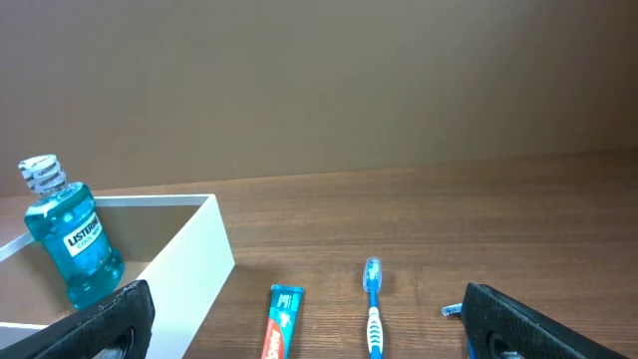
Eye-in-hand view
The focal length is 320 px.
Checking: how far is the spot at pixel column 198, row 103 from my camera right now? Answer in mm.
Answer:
about 585 millimeters
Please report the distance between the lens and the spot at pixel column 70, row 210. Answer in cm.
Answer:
about 32.4 centimeters
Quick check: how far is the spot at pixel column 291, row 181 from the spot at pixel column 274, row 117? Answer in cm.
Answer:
about 12.3 centimeters
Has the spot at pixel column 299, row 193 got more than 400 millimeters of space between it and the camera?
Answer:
yes
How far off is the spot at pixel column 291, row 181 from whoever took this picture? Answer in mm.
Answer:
about 606 millimeters
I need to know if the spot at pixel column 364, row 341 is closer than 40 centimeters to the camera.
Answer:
yes
